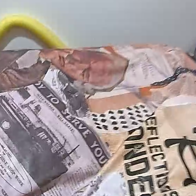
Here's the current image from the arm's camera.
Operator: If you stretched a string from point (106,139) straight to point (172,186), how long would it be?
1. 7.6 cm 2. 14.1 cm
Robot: 2
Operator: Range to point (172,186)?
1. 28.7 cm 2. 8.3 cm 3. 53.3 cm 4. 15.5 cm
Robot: 1
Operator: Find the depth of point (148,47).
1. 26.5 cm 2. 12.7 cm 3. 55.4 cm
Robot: 3
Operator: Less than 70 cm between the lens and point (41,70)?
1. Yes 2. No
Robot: 1
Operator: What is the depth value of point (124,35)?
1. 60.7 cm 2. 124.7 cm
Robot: 2
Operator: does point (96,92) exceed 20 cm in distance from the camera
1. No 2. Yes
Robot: 2
